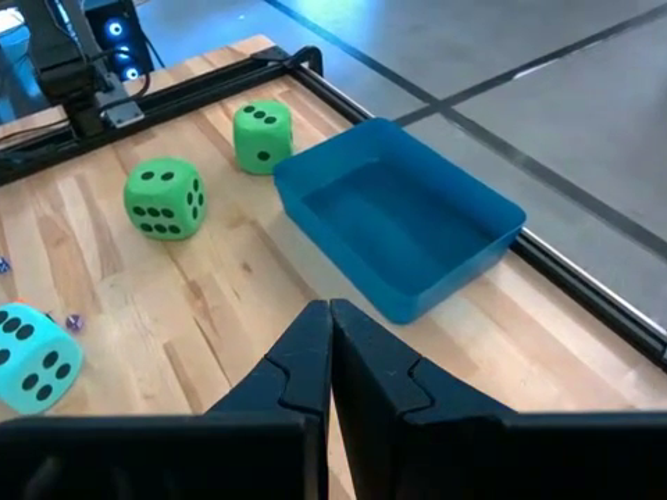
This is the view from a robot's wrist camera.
**Question:** What's the range from the camera to the tray at <400, 228>?
**Answer:** 58.3 cm

**Question:** What's the range from the camera to the surface at <537, 152>?
**Answer:** 201.6 cm

**Question:** What's the range from the camera to the surface at <210, 165>?
**Answer:** 68.0 cm

**Question:** What's the range from the camera to the surface at <81, 371>?
**Answer:** 46.2 cm

**Question:** What's the range from the camera to the surface at <236, 118>?
**Answer:** 62.1 cm

**Question:** What's the range from the camera to the surface at <621, 39>?
**Answer:** 260.4 cm

